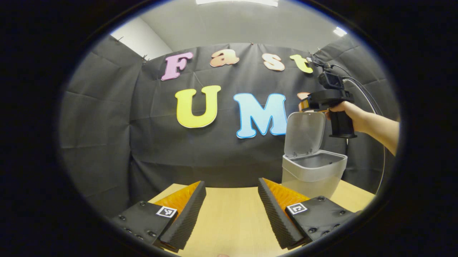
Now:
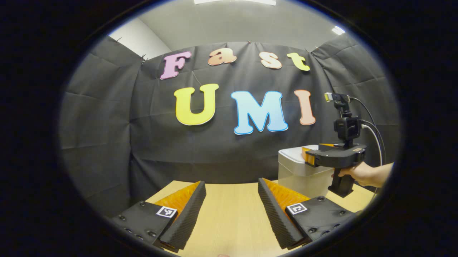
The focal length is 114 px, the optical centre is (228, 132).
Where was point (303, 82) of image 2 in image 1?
[307, 85]
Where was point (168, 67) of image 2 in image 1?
[170, 68]
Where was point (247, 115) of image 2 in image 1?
[250, 118]
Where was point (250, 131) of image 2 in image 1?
[253, 135]
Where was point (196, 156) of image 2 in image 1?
[197, 159]
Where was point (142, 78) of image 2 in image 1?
[143, 79]
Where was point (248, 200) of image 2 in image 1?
[250, 202]
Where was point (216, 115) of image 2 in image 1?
[218, 118]
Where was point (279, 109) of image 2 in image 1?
[282, 112]
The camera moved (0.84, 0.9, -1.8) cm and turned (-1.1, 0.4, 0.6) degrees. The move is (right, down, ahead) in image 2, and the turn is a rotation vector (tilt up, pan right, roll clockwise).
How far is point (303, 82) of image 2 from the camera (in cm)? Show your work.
Match in image 1: (307, 85)
Lens distortion: too large to triangulate
Depth ≈ 75.5 cm
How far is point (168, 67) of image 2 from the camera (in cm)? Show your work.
Match in image 1: (170, 68)
Lens distortion: too large to triangulate
Depth ≈ 79.1 cm
